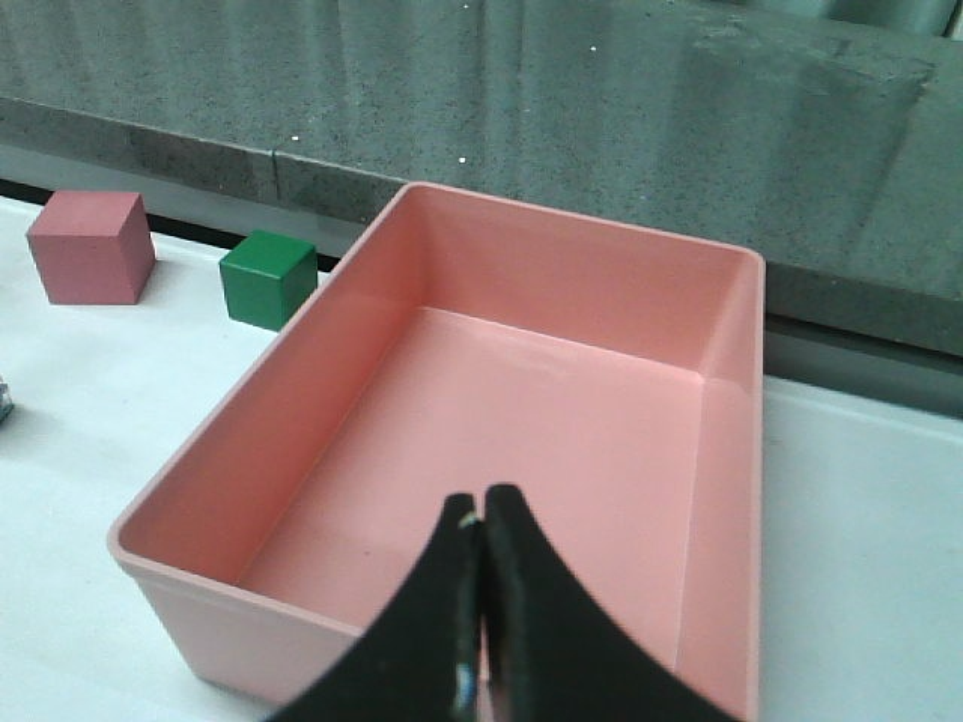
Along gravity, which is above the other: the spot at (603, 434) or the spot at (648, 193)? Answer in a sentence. It's the spot at (648, 193).
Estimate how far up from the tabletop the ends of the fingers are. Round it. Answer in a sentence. I'd estimate 0.25 metres.
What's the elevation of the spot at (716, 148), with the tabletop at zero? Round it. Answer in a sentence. Its height is 0.09 metres.
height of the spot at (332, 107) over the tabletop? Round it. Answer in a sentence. It's 0.10 metres up.
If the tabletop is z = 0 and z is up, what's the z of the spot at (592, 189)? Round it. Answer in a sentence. Its height is 0.09 metres.
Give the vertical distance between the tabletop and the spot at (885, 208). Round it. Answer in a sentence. Its height is 0.09 metres.
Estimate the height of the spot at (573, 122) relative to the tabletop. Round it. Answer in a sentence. Its height is 0.09 metres.
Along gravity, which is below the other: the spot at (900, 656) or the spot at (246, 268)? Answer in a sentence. The spot at (900, 656) is lower.
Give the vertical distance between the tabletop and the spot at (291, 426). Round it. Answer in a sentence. It's 0.05 metres up.
